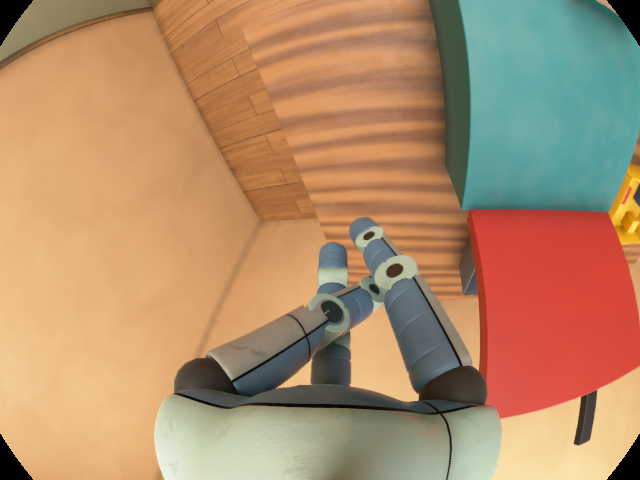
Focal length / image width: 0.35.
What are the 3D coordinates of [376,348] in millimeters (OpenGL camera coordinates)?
(261, -501, -937)

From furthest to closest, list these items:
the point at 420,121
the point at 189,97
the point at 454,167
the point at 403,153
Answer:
the point at 189,97 > the point at 403,153 > the point at 420,121 > the point at 454,167

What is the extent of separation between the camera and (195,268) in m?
1.209

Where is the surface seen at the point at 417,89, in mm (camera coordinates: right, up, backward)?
(141, 217, -254)

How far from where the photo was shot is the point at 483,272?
0.668 ft

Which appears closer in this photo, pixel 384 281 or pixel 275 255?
pixel 384 281

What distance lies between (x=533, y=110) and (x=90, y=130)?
135.6cm

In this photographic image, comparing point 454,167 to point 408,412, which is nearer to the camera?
point 408,412

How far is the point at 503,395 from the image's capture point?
129 millimetres

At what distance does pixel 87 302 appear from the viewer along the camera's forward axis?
22.27 inches

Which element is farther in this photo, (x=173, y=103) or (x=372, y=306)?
(x=173, y=103)

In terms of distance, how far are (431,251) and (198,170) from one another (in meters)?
1.338

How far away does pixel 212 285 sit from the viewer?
133.3cm

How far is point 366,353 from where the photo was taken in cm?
93.4

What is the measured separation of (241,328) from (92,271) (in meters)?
0.881

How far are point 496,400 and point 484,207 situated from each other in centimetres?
23.3

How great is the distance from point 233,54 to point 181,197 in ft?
2.816

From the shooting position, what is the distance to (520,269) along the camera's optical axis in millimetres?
186

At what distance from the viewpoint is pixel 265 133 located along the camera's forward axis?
1226mm

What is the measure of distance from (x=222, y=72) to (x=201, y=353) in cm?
167.4

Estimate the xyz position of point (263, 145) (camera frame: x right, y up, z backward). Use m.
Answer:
(-0.353, 0.591, -1.295)

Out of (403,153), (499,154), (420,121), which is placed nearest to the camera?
(499,154)

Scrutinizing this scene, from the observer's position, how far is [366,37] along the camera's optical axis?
0.700 feet
